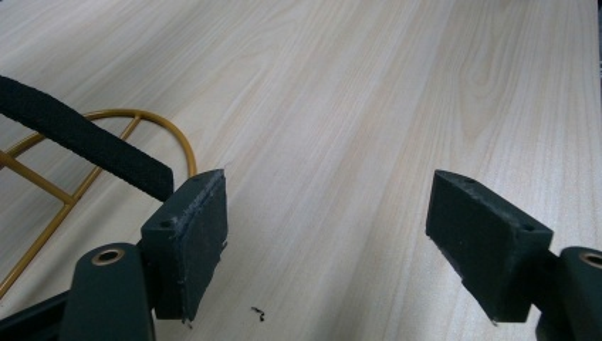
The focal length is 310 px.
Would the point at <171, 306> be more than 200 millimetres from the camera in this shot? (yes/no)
No.
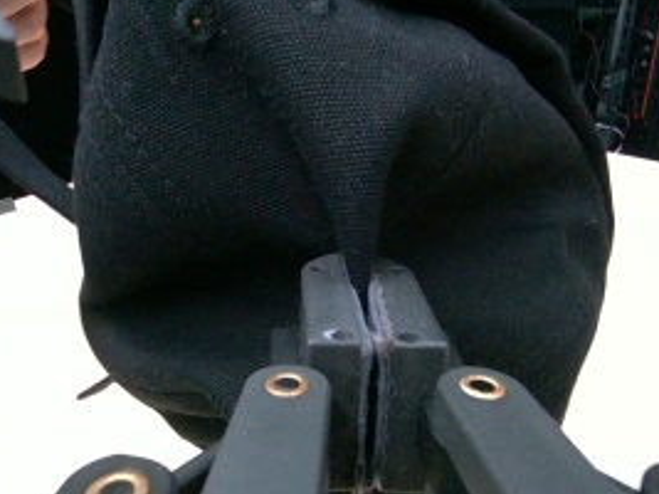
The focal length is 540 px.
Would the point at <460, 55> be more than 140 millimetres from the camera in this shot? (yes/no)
No.
